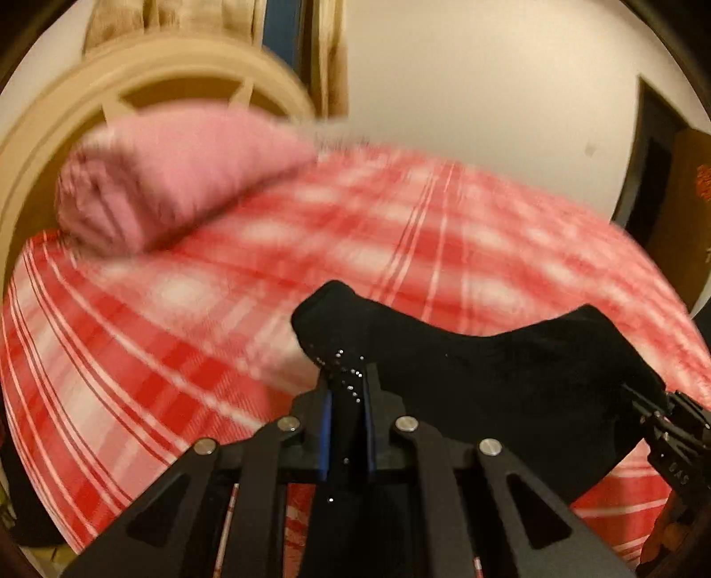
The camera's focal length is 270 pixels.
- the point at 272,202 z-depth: 47.3 cm
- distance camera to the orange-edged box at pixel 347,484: not visible
